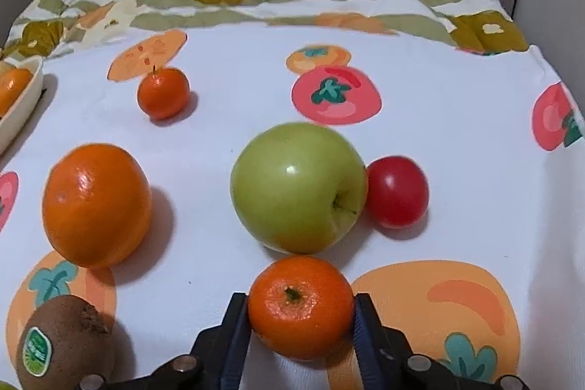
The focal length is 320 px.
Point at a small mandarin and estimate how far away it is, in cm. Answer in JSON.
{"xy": [301, 315], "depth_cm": 10.3}
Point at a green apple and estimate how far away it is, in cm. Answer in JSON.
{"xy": [297, 187], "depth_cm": 10.8}
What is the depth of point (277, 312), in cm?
10.4
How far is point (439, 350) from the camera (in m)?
0.116
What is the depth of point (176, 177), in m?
0.171
